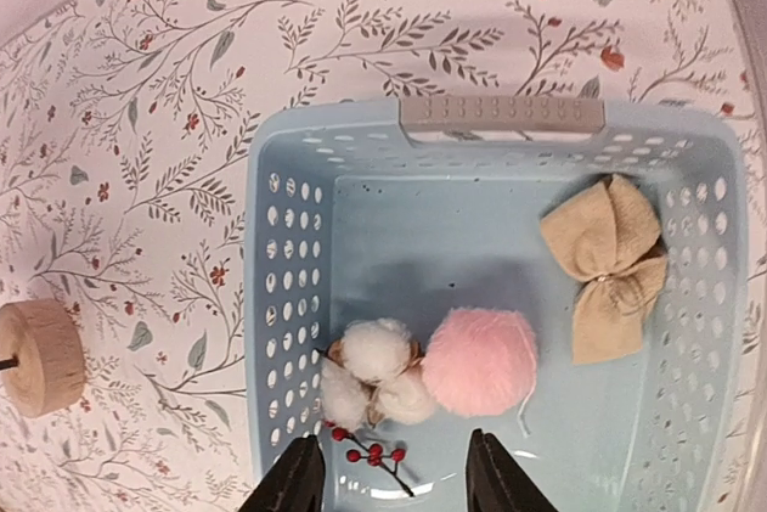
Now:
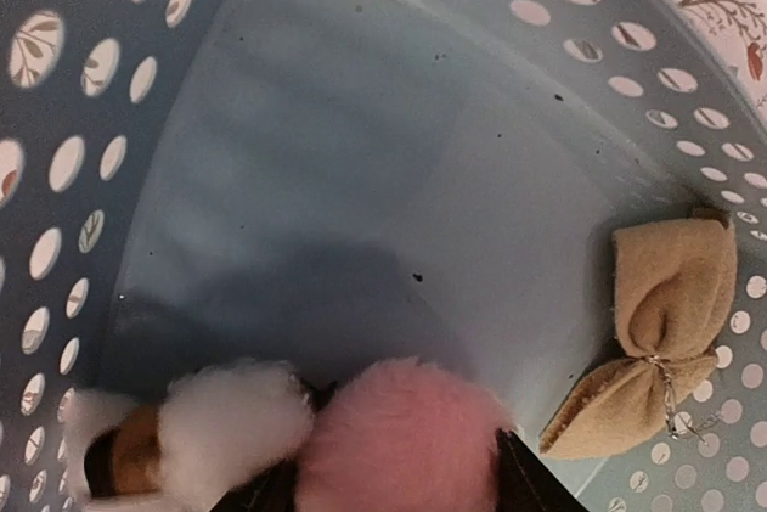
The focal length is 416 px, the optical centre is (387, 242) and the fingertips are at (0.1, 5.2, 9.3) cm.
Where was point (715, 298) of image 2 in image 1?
[616, 225]
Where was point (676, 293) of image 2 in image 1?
[587, 236]
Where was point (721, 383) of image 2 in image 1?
[679, 273]
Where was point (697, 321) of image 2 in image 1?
[606, 244]
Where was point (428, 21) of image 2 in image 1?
[406, 182]
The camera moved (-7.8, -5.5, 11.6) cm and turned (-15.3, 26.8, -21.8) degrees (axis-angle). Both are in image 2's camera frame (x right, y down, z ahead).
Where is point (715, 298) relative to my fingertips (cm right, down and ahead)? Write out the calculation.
In image 1: (616, 225)
Lens distortion: too large to triangulate
Depth ≈ 10.3 cm
Right of the camera ≈ 10.5 cm
Down from the camera ≈ 1.8 cm
From the fingertips = (right, down, depth) - fingertips = (10.5, 1.8, 10.3) - (0.1, 5.2, 9.3) = (10.4, -3.4, 1.0) cm
Is that point where the fingertips would close? no
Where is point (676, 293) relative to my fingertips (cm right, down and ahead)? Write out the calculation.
In image 1: (587, 236)
Lens distortion: too large to triangulate
Depth ≈ 10.6 cm
Right of the camera ≈ 8.9 cm
Down from the camera ≈ 1.6 cm
From the fingertips = (right, down, depth) - fingertips = (8.9, 1.6, 10.6) - (0.1, 5.2, 9.3) = (8.8, -3.6, 1.3) cm
Is that point where the fingertips would close? no
